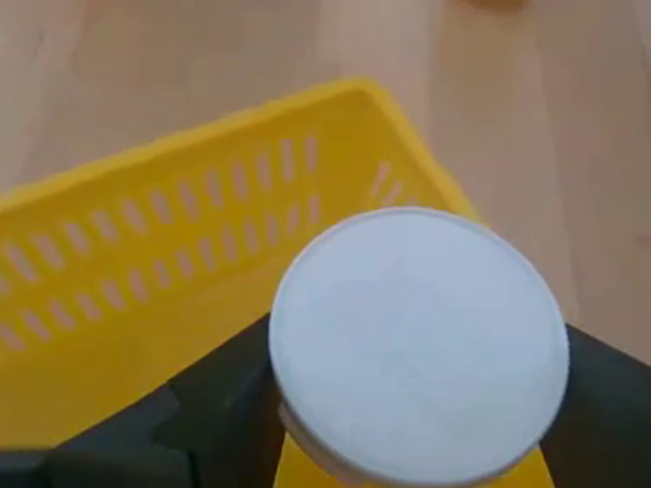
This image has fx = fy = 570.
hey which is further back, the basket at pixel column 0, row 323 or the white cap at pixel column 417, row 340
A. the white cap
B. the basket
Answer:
B. the basket
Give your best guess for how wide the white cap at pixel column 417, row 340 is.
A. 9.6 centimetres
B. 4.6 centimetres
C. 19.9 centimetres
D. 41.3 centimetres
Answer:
B. 4.6 centimetres
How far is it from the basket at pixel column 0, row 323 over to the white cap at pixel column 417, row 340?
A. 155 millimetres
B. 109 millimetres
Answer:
B. 109 millimetres
